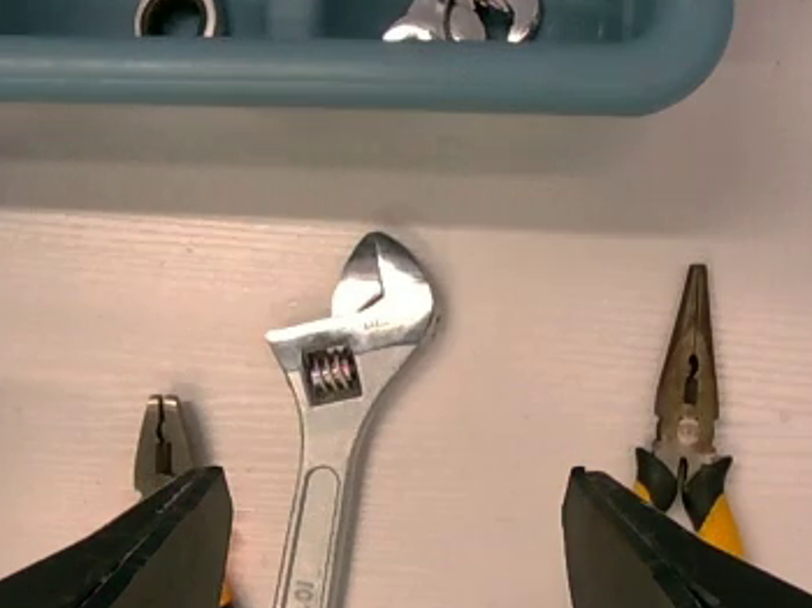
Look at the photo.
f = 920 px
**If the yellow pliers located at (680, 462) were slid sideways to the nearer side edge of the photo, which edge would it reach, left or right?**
right

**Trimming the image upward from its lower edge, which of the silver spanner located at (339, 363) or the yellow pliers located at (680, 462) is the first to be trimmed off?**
the yellow pliers

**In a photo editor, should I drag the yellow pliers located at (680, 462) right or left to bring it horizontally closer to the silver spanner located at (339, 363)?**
left

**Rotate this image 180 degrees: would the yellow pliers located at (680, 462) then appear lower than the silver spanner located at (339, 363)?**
no

